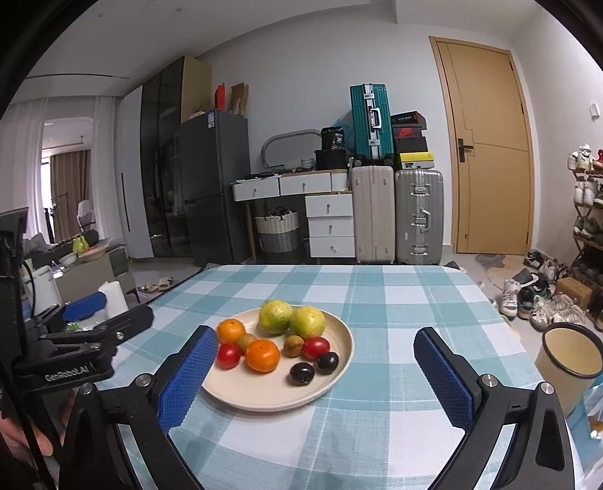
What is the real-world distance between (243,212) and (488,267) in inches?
94.95

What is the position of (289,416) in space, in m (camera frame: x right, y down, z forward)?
(-0.015, 0.172, 0.197)

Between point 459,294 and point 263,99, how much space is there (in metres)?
2.657

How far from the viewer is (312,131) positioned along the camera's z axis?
2173 millimetres

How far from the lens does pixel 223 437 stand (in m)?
0.168

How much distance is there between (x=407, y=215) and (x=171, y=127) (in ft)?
9.129

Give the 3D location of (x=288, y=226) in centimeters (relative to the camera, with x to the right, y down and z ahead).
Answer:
(-11.4, -17.0, 214.9)

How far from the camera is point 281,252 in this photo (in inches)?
86.73

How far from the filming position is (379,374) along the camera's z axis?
0.243m

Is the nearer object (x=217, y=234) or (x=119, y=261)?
(x=119, y=261)

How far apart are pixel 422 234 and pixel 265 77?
233.6 cm

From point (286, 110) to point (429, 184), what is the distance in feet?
5.291

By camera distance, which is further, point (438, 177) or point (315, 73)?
point (315, 73)

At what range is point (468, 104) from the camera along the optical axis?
5.412 ft

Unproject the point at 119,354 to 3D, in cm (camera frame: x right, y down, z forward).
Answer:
(-31.3, 17.4, 28.4)

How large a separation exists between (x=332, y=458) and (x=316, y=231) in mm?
1892

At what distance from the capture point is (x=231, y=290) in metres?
0.528

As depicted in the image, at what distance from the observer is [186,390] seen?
2.77 inches

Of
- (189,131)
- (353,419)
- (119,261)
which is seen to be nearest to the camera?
(353,419)

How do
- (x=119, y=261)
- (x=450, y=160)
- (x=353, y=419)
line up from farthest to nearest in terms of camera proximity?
1. (x=450, y=160)
2. (x=119, y=261)
3. (x=353, y=419)

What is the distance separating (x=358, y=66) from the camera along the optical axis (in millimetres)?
1895

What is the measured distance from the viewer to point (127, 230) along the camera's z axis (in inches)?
110.87

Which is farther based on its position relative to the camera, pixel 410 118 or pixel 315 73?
pixel 315 73
